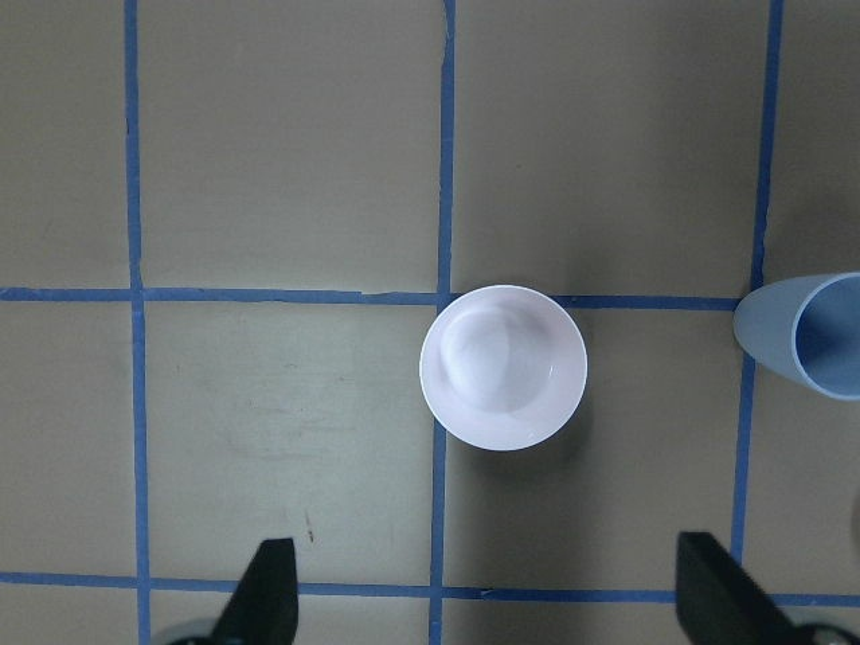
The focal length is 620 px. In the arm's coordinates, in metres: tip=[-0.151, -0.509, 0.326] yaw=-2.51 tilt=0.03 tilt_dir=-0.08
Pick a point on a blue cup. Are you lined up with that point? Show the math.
Blue cup: at (810, 352)
Where the gripper would land: (459, 361)
Offset right in the image ≈ 0.266 m
Offset up in the image ≈ 0.005 m
Image right, in the arm's axes = (cos(yaw), sin(yaw)) = (cos(-2.51), sin(-2.51)) = (-0.807, -0.590)
Image up, in the arm's axes = (-sin(yaw), cos(yaw)) = (0.590, -0.807)
Move = offset right × image right + offset up × image up = 0.266 × (-0.807, -0.590) + 0.005 × (0.590, -0.807) = (-0.212, -0.161) m
New position = tip + move = (-0.151, -0.509) + (-0.212, -0.161) = (-0.363, -0.670) m
Length of the move = √((-0.212)² + (-0.161)²) = 0.266 m
Lined up (within 0.02 m)? 0.266 ≥ 0.02, so no
